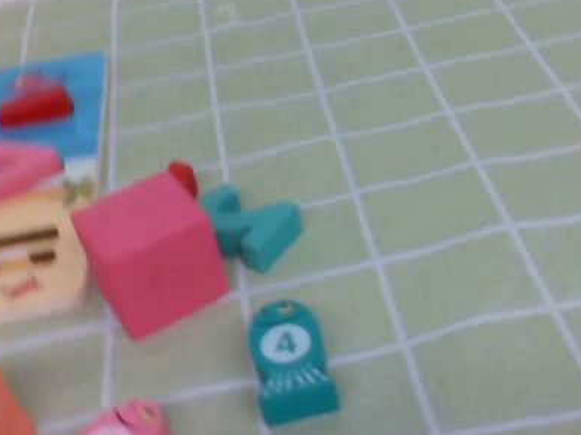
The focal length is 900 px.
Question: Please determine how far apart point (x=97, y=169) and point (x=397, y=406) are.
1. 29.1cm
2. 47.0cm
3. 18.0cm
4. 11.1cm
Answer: 3

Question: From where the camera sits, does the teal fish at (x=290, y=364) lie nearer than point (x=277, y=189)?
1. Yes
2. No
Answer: 1

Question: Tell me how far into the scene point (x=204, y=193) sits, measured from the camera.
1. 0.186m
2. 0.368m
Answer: 2

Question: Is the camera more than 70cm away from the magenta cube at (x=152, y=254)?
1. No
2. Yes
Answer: 1

